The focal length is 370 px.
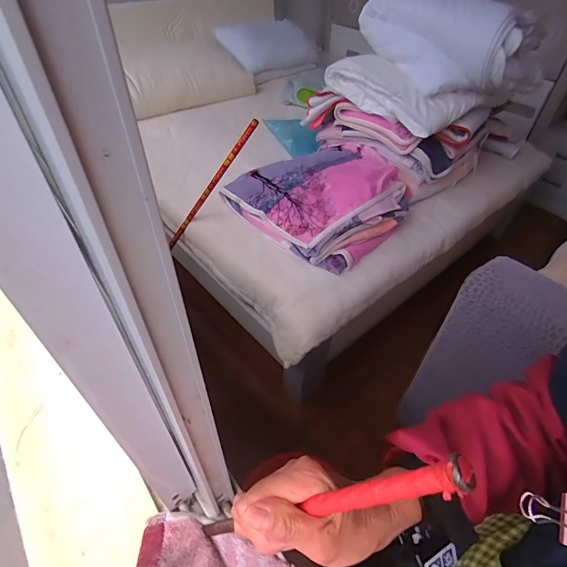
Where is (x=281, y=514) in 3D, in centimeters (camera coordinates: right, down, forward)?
(-0.1, 15.0, 23.7)

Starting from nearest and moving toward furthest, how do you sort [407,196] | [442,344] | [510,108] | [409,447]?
1. [409,447]
2. [442,344]
3. [407,196]
4. [510,108]

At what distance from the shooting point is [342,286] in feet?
3.799

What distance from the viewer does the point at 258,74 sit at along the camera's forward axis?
210.0 cm

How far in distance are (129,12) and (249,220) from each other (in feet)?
4.253

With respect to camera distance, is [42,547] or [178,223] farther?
[178,223]

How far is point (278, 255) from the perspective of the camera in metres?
1.216

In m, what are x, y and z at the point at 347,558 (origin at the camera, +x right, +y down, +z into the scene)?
(0.044, 0.189, 0.252)

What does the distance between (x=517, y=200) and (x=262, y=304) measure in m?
1.854

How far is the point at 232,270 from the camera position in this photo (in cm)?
122.6

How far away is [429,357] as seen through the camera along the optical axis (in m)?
0.993

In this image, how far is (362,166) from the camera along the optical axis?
1.294 metres

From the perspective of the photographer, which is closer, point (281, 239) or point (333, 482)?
point (333, 482)

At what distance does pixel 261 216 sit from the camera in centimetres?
127.3

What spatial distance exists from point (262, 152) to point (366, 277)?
2.636 ft

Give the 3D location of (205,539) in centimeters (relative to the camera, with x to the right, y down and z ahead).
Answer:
(-7.0, 22.9, 32.7)

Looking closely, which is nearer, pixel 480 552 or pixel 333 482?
pixel 333 482

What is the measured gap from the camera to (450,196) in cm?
160.8

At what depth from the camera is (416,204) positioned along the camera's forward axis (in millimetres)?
1437

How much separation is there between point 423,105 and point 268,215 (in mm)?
629

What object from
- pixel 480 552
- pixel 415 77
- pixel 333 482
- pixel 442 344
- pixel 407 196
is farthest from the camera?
pixel 407 196

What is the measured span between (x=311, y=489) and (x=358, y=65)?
1.348 meters

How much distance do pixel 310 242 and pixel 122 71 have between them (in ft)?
4.432
